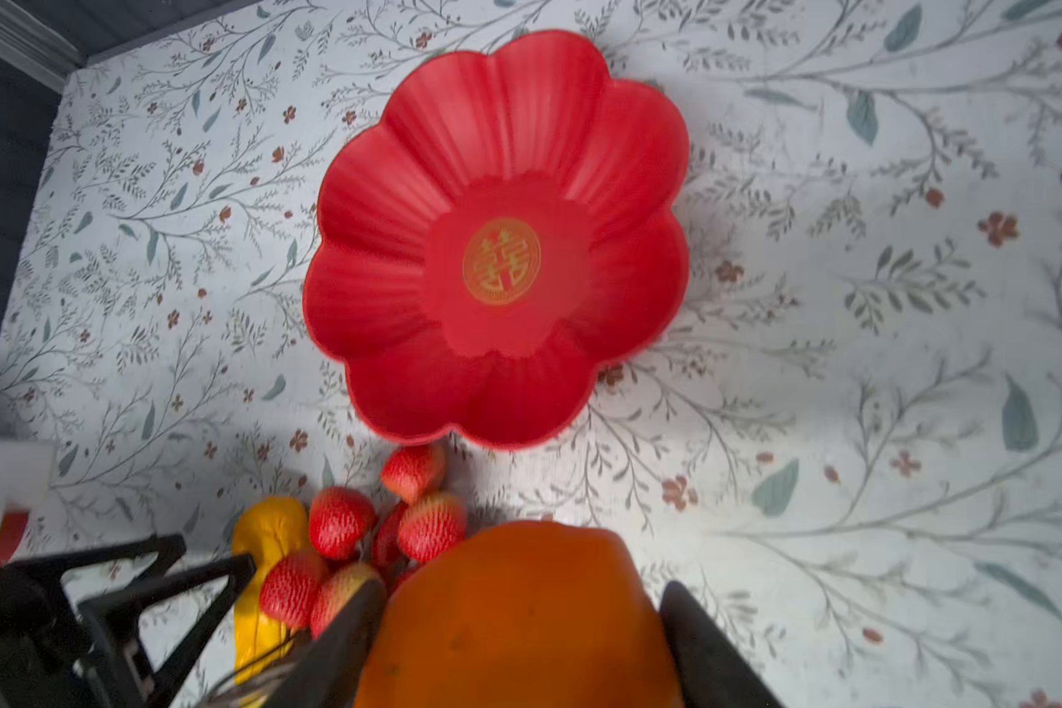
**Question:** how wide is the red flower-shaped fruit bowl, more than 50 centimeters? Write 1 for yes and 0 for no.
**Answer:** 0

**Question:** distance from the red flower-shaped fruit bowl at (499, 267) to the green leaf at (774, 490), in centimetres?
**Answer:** 21.2 centimeters.

